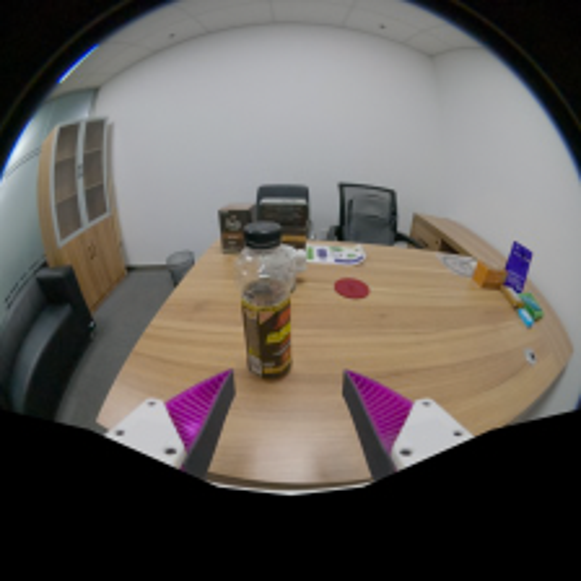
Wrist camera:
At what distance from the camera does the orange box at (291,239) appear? 66 centimeters
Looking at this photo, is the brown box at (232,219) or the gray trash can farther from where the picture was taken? the gray trash can
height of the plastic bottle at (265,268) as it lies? 22 centimeters
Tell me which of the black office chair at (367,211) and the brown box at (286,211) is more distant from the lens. the black office chair
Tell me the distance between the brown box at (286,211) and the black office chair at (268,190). 103 centimeters
